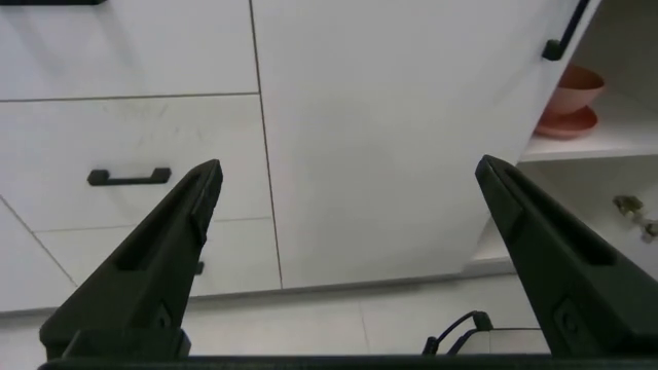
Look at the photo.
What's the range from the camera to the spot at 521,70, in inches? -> It's roughly 16.5 in from the lens.
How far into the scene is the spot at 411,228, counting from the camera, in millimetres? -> Depth: 591 mm.
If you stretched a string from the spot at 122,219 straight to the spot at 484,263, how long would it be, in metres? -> approx 0.744 m
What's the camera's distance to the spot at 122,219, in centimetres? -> 49.8 cm or so.
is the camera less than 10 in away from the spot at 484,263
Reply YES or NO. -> NO.
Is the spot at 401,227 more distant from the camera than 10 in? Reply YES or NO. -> YES.
